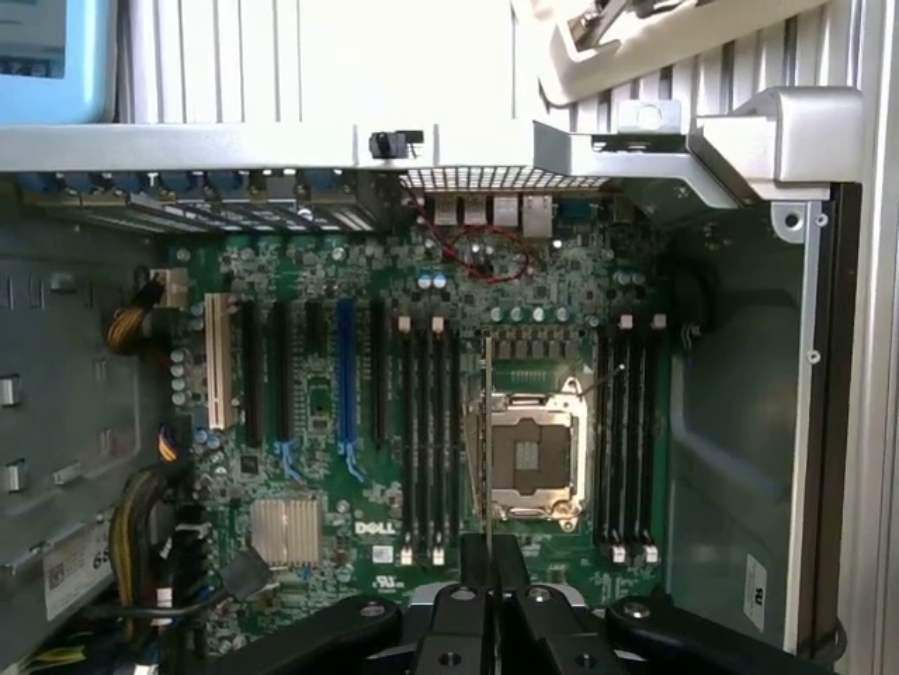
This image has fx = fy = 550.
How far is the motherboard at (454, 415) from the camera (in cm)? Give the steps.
Real size ~ 30.8 cm
Opposite edges: (194, 447), (666, 390)
Size in pixels = sqrt((666 - 194)**2 + (447 - 390)**2) = 475 px
Distance = focal length * real size / size in pixels = 550 * 30.8 / 475 = 35.7 cm
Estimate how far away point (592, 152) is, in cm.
21.4
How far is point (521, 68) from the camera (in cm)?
36.2
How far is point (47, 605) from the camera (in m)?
0.266
